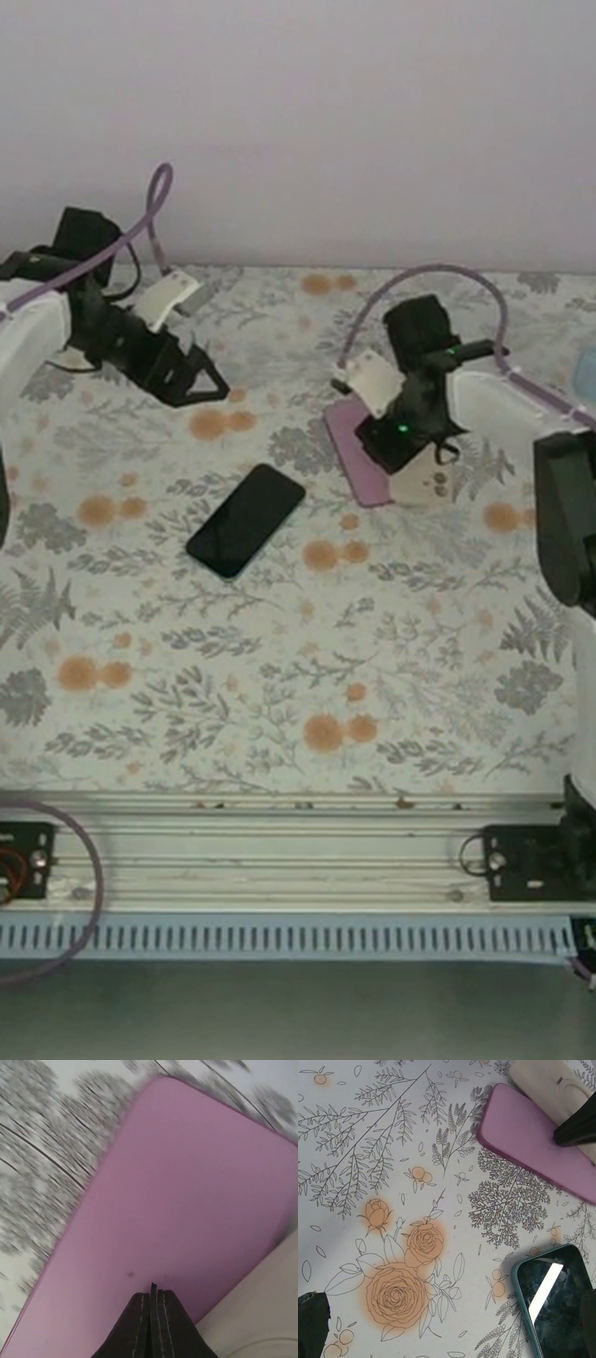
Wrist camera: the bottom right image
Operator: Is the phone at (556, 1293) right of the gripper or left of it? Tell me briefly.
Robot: Relative to the gripper, the phone at (556, 1293) is on the right.
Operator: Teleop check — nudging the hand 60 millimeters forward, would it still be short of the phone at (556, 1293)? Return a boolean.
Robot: true
